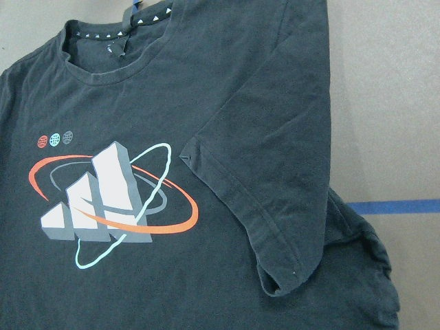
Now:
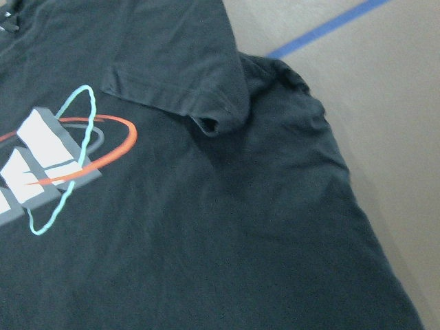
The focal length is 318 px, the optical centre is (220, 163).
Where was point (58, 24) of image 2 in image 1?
[161, 67]
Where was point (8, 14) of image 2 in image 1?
[120, 33]
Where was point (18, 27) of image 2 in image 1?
[124, 54]
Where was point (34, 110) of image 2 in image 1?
[114, 144]
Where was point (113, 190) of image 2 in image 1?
[157, 263]
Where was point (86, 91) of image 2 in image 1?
[165, 148]
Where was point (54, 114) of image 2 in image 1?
[129, 157]
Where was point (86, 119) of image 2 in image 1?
[157, 178]
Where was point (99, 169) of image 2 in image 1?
[151, 235]
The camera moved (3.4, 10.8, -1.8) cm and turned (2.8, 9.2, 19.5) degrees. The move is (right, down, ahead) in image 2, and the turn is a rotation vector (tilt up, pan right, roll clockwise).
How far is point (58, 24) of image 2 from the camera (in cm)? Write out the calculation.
Match in image 1: (161, 67)
Lens distortion: small
With the camera's turn undone = (161, 67) rotated by (-2.8, -9.2, -19.5) degrees = (80, 114)
Disparity in y = 114 - 24 = 90 px
Pixels from centre = 114 - 163 = -49 px
Depth = (focal length * move down - pixels from centre * move ahead) / disparity = (318 * 10.8 - (-49) * (-1.8)) / 90 = (3434.4 - 88.2) / 90 = 3346.2 / 90 = 37.2 cm
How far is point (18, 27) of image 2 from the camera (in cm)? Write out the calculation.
Match in image 1: (124, 54)
Lens distortion: small
With the camera's turn undone = (124, 54) rotated by (-2.8, -9.2, -19.5) degrees = (36, 113)
Disparity in y = 113 - 27 = 86 px
Pixels from centre = 113 - 163 = -50 px
Depth = (focal length * move down - pixels from centre * move ahead) / disparity = (318 * 10.8 - (-50) * (-1.8)) / 86 = (3434.4 - 90) / 86 = 3344.4 / 86 = 38.9 cm
